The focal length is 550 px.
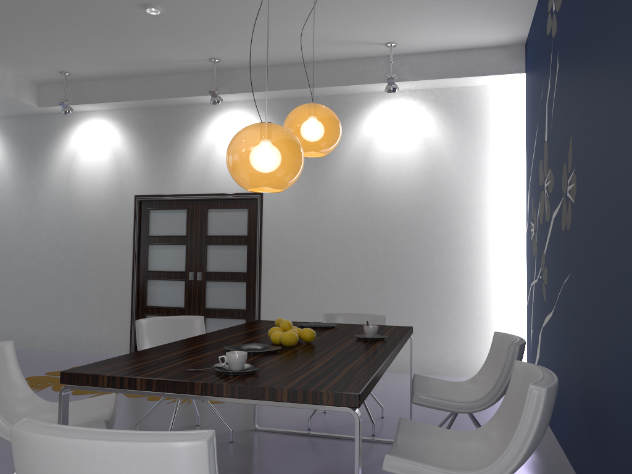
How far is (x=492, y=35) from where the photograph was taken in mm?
5455

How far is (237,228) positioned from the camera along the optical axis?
6.73m

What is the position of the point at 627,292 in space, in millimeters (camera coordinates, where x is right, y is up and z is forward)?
(1254, -225, 2201)

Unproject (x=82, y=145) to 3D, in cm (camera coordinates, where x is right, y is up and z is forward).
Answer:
(-313, 123, 732)

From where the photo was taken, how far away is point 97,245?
23.6 feet

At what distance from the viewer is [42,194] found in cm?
744

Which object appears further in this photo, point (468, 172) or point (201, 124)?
point (201, 124)

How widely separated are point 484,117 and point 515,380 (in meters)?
4.34

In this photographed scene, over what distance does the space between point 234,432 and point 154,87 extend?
4.54 meters

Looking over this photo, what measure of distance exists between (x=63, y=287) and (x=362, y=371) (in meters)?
6.28

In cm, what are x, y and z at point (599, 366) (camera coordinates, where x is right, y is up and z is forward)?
(137, -63, 265)

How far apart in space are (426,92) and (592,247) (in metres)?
3.80

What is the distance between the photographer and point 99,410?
103 inches

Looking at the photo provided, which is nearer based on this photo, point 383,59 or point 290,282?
point 383,59

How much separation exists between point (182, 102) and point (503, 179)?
13.0 ft

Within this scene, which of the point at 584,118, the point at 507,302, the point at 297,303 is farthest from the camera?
the point at 297,303

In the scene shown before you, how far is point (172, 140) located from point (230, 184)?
100cm

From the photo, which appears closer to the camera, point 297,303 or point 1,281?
point 297,303

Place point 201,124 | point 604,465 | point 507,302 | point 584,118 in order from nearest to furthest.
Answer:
point 604,465 < point 584,118 < point 507,302 < point 201,124

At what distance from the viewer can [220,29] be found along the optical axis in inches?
213

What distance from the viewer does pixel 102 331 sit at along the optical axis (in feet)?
23.3

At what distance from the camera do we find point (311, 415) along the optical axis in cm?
397

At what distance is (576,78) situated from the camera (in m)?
3.19
